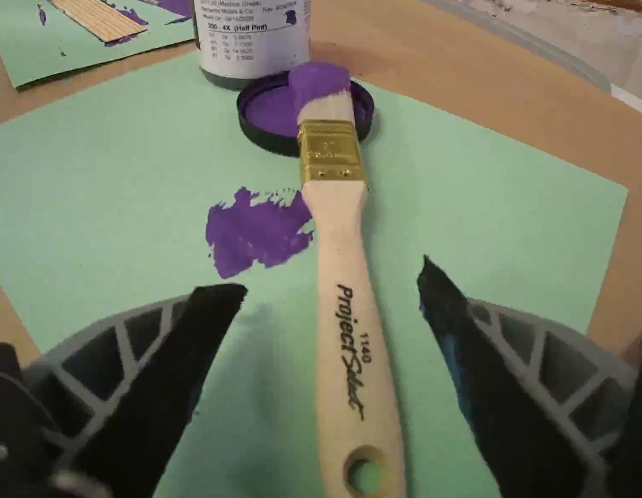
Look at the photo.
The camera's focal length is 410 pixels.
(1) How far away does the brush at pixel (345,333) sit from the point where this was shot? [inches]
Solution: about 4.7 inches
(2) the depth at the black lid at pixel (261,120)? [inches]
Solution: about 8.1 inches
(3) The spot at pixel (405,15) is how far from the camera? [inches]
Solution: about 13.3 inches
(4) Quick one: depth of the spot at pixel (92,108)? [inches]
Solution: about 8.5 inches
